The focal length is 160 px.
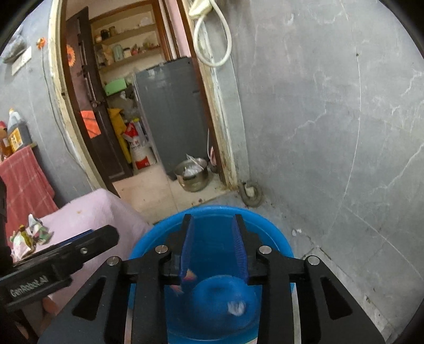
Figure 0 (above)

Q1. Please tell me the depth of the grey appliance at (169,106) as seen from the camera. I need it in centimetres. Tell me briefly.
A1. Somewhere near 99.9 centimetres.

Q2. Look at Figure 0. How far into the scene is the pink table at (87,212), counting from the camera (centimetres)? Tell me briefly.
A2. Depth: 23.6 centimetres.

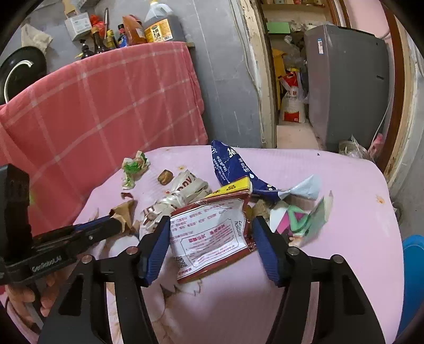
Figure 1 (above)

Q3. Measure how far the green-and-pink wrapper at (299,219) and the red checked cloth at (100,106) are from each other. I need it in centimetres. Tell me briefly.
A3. Just about 35.1 centimetres.

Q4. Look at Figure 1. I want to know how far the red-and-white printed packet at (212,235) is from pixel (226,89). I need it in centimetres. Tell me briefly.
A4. My estimate is 59.0 centimetres.

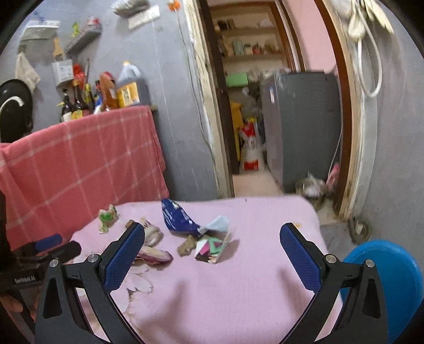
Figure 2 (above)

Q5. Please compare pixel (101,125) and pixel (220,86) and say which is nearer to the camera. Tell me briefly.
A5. Pixel (101,125) is in front.

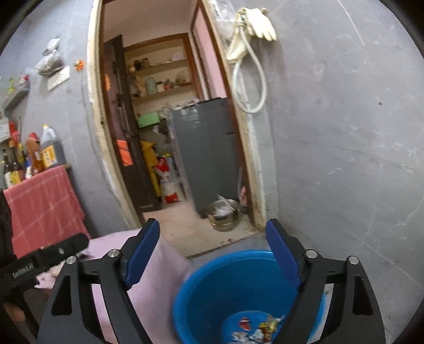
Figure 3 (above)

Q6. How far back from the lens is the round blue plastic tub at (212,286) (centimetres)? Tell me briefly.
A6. Approximately 30.9 centimetres.

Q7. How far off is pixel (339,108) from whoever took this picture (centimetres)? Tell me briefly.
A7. I'd say 34.9 centimetres.

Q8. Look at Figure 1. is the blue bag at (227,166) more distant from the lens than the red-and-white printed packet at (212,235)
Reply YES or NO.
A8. YES

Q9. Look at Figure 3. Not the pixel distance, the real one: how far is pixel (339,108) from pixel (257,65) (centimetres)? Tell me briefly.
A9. Estimated: 40.8 centimetres.

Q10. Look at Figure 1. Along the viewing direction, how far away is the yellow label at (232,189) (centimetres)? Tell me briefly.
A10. 10.5 centimetres, roughly.

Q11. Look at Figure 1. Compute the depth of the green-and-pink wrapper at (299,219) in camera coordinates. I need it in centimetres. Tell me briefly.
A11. Estimated at 11.8 centimetres.

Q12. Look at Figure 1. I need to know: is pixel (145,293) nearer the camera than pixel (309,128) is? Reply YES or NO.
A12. YES

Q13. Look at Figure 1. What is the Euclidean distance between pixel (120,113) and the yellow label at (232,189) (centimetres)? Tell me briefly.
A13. Approximately 30.5 centimetres.

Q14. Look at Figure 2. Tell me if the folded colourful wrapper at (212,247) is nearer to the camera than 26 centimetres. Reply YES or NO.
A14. YES

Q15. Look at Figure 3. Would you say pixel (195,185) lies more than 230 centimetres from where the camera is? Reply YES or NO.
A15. NO

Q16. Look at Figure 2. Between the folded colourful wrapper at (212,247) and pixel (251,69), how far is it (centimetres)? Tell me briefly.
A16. About 194.8 centimetres apart.

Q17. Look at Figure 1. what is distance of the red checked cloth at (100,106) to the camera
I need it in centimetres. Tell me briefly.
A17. Maybe 23.7 centimetres.

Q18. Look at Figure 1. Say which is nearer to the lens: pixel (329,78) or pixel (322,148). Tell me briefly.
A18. Pixel (329,78), I think.

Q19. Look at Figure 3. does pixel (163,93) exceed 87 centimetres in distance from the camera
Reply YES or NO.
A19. YES

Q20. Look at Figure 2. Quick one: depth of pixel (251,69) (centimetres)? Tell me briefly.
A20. It's roughly 154.6 centimetres from the lens.

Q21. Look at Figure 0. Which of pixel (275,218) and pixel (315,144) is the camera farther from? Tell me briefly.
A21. That would be pixel (275,218).

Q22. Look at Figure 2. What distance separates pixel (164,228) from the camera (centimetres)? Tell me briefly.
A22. Somewhere near 25.6 centimetres.

